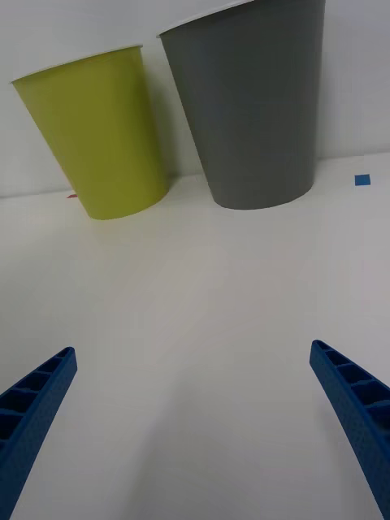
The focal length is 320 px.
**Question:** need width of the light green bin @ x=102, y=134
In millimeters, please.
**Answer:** 168 mm.

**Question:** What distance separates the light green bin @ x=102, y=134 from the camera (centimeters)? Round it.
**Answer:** 46 cm.

